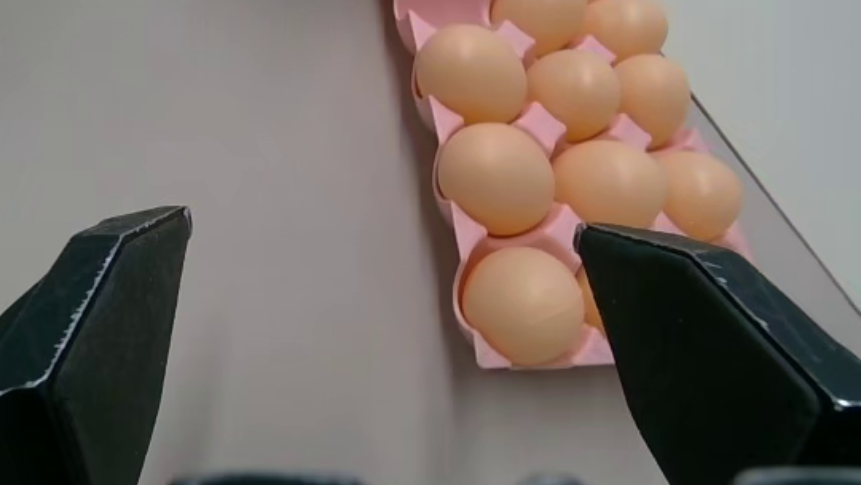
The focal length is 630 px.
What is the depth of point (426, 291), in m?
0.237
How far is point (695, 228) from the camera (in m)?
0.251
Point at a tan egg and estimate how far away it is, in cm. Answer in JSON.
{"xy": [522, 303], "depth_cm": 20.1}
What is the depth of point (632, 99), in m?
0.274
